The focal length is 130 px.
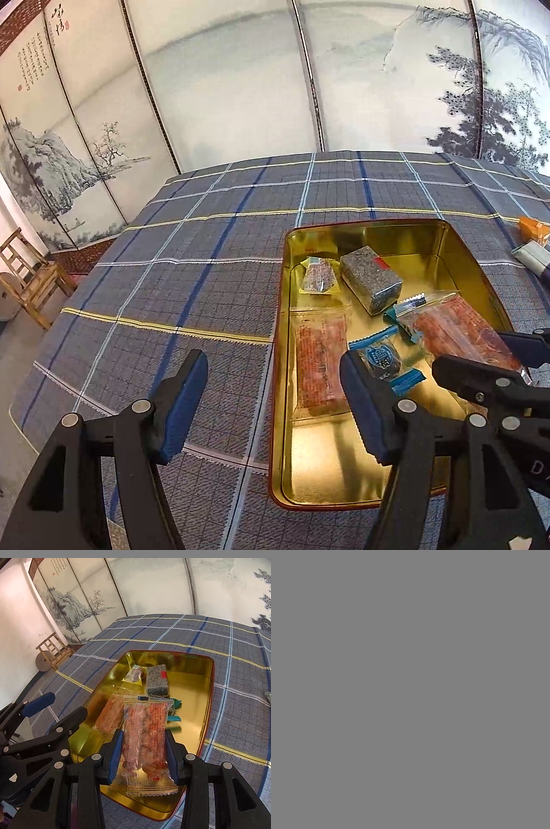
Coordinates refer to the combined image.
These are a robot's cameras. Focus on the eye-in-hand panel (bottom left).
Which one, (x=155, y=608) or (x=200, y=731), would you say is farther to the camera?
(x=155, y=608)

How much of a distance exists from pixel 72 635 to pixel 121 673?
167.5cm

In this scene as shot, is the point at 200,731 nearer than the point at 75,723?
No

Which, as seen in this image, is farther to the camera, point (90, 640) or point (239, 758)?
point (90, 640)

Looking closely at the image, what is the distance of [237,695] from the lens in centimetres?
16.8

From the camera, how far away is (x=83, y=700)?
274 millimetres

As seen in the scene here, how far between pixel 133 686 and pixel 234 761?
0.690ft

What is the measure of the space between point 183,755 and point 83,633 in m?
1.633

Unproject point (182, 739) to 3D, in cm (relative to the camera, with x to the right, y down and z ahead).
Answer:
(6.5, 6.4, 16.1)

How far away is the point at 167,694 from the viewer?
0.204 m

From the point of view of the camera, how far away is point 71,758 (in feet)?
0.262

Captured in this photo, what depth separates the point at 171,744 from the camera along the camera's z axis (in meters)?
0.089

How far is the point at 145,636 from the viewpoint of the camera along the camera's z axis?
38.5 centimetres

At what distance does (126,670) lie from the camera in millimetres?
260

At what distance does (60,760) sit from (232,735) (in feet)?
0.645

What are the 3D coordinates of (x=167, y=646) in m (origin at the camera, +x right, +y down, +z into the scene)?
(0.080, -0.121, 0.311)

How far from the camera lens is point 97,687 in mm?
208

